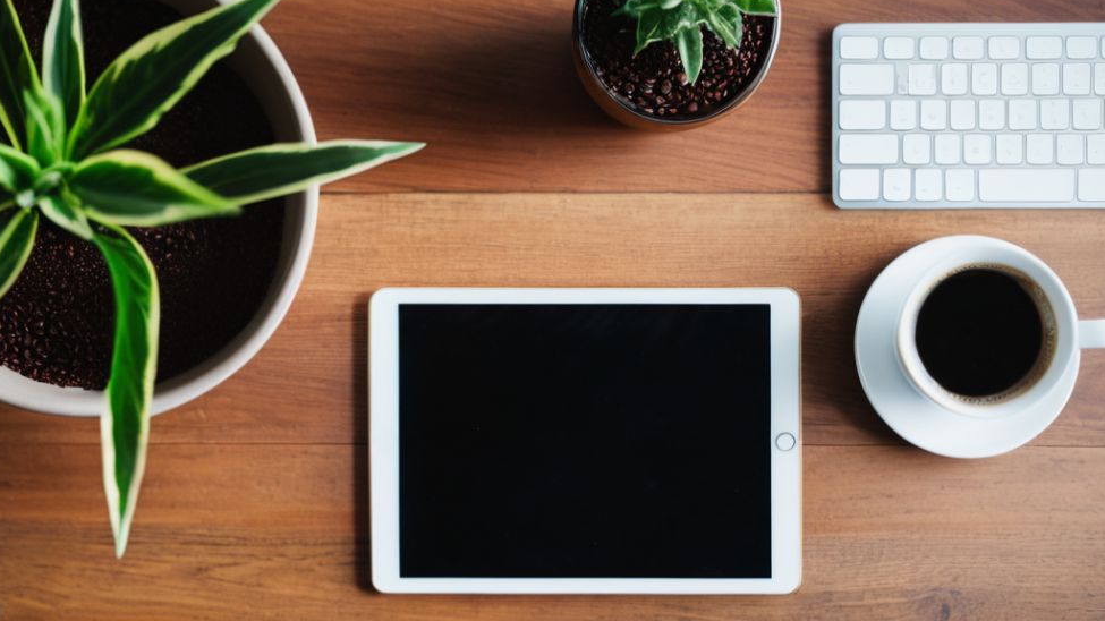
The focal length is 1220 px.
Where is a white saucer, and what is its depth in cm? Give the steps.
Position in the image: (917, 405)
Edge pixels: (865, 300), (1006, 451)
Apparent size = sqrt((1006 - 865)^2 + (451 - 300)^2) = 207 px
True size ≈ 11.6 cm
Distance = focal length * true size / apparent size = 1220 * 11.6 / 207 = 68.4 cm
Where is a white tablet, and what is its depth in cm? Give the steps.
Position in the image: (586, 440)
Edge pixels: (372, 436), (798, 442)
Apparent size = sqrt((798 - 372)^2 + (442 - 436)^2) = 426 px
True size ≈ 24.4 cm
Distance = focal length * true size / apparent size = 1220 * 24.4 / 426 = 69.9 cm
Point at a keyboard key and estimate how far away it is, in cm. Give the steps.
Position in the image: (1026, 186)
Edge pixels: (978, 184), (1072, 186)
Apparent size = sqrt((1072 - 978)^2 + (186 - 184)^2) = 94 px
True size ≈ 5.3 cm
Distance = focal length * true size / apparent size = 1220 * 5.3 / 94 = 68.8 cm
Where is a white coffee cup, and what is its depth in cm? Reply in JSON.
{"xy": [1051, 315], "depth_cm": 64.0}
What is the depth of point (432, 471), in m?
0.70
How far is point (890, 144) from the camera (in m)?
0.69
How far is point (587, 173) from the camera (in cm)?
69.5
